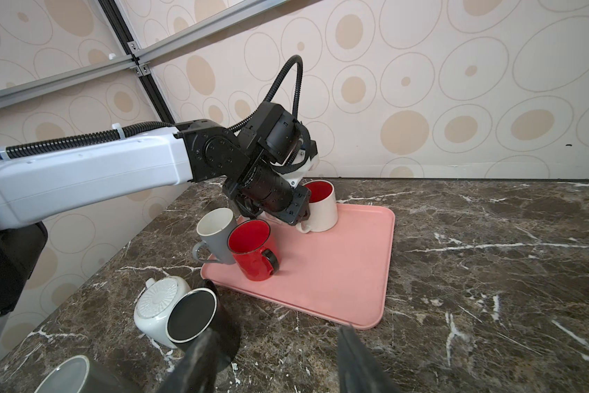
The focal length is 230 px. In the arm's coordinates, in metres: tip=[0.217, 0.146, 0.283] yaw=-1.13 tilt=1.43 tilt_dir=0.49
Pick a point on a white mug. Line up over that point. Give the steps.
White mug: at (322, 206)
Going straight down, the gripper lands: below the picture
Error right in the picture ≈ 0.039 m
Error up in the picture ≈ 0.352 m
Picture right, in the arm's axes = (cos(yaw), sin(yaw)) = (cos(-1.13), sin(-1.13)) = (0.427, -0.904)
Picture up, in the arm's axes = (-sin(yaw), cos(yaw)) = (0.904, 0.427)
Move = error right · picture right + error up · picture up = 0.039 · (0.427, -0.904) + 0.352 · (0.904, 0.427) = (0.335, 0.115) m
New position = tip + move = (0.217, 0.146) + (0.335, 0.115) = (0.552, 0.261) m
Length of the move = √(0.335² + 0.115²) = 0.354 m
Lined up before the move (within 0.02 m)? 0.354 ≥ 0.02, so no
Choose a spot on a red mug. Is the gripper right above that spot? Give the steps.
Red mug: at (253, 253)
Going straight down, the gripper lands: below the picture
Error right in the picture ≈ -0.099 m
Error up in the picture ≈ 0.249 m
Picture right, in the arm's axes = (cos(yaw), sin(yaw)) = (cos(-1.13), sin(-1.13)) = (0.427, -0.904)
Picture up, in the arm's axes = (-sin(yaw), cos(yaw)) = (0.904, 0.427)
Move = error right · picture right + error up · picture up = -0.099 · (0.427, -0.904) + 0.249 · (0.904, 0.427) = (0.183, 0.196) m
New position = tip + move = (0.217, 0.146) + (0.183, 0.196) = (0.400, 0.342) m
Length of the move = √(0.183² + 0.196²) = 0.268 m
Lined up (within 0.02 m)? 0.268 ≥ 0.02, so no
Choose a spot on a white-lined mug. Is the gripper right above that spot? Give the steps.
White-lined mug: at (216, 235)
Going straight down, the gripper lands: below the picture
Error right in the picture ≈ -0.174 m
Error up in the picture ≈ 0.299 m
Picture right, in the arm's axes = (cos(yaw), sin(yaw)) = (cos(-1.13), sin(-1.13)) = (0.427, -0.904)
Picture up, in the arm's axes = (-sin(yaw), cos(yaw)) = (0.904, 0.427)
Move = error right · picture right + error up · picture up = -0.174 · (0.427, -0.904) + 0.299 · (0.904, 0.427) = (0.196, 0.285) m
New position = tip + move = (0.217, 0.146) + (0.196, 0.285) = (0.413, 0.431) m
Length of the move = √(0.196² + 0.285²) = 0.346 m
Lined up (within 0.02 m)? 0.346 ≥ 0.02, so no
